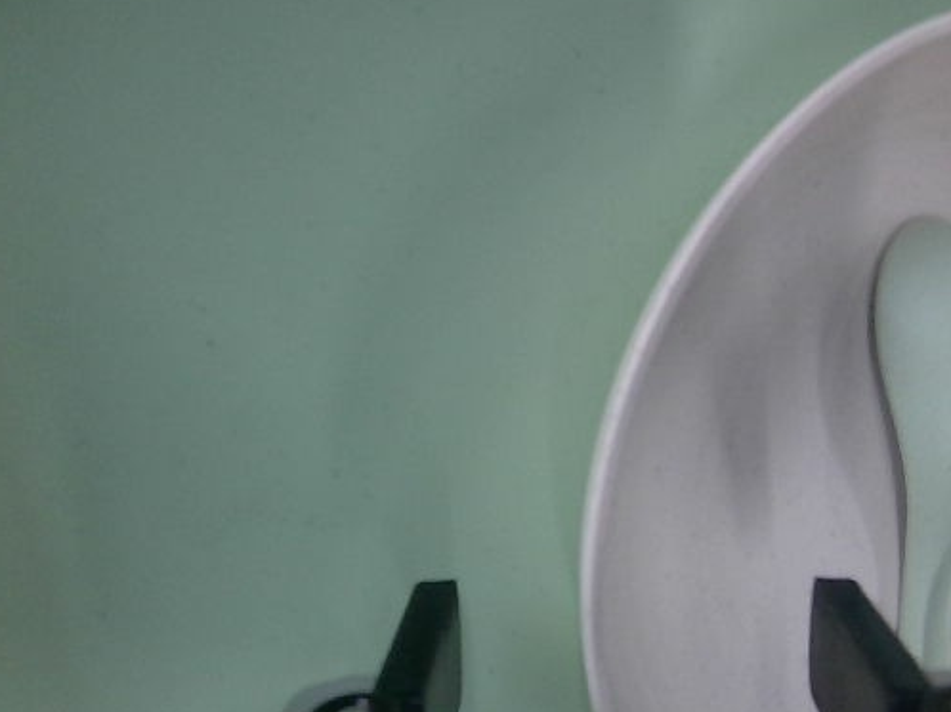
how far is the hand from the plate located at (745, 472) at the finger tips Looks like 42 mm.
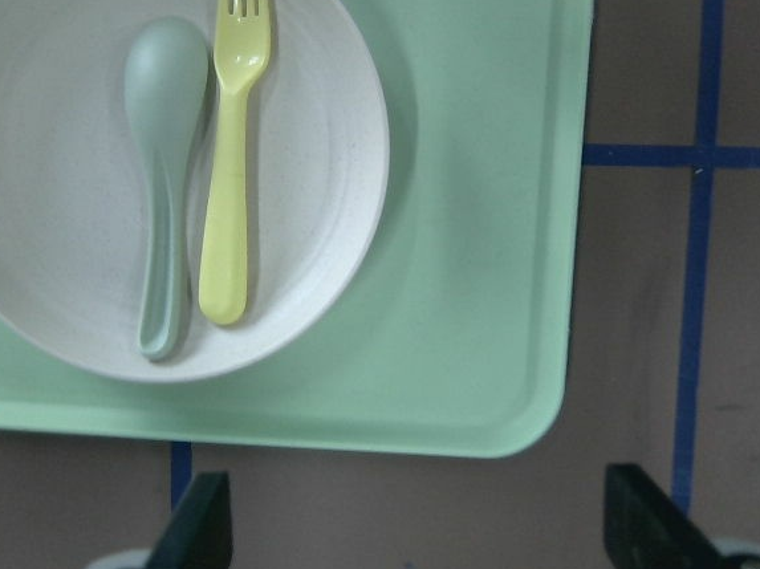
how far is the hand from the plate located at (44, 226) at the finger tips Looks like 217 mm.
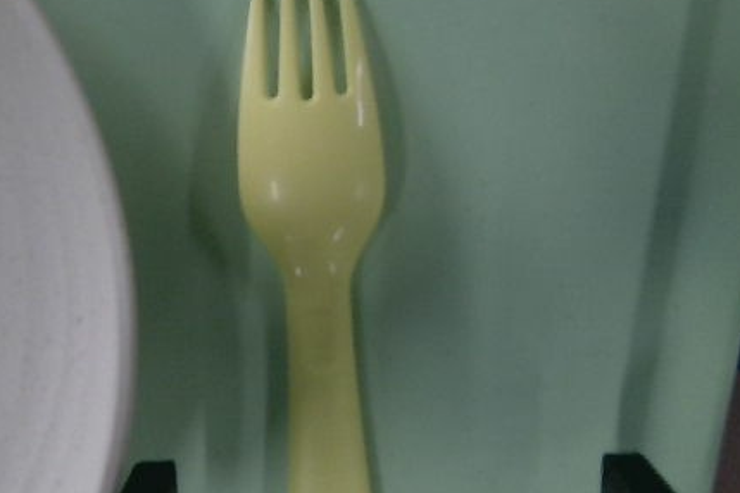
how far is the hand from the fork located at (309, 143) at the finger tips Looks like 71 mm.
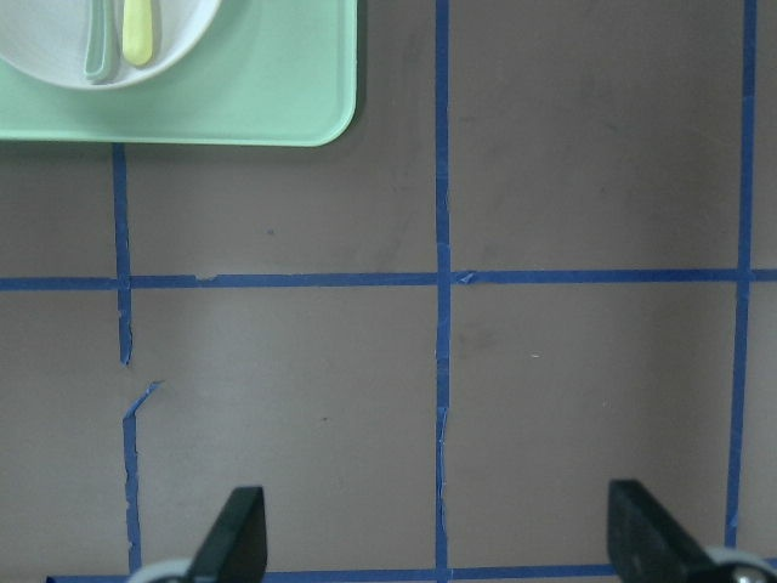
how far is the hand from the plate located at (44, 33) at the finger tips Looks like 439 mm.
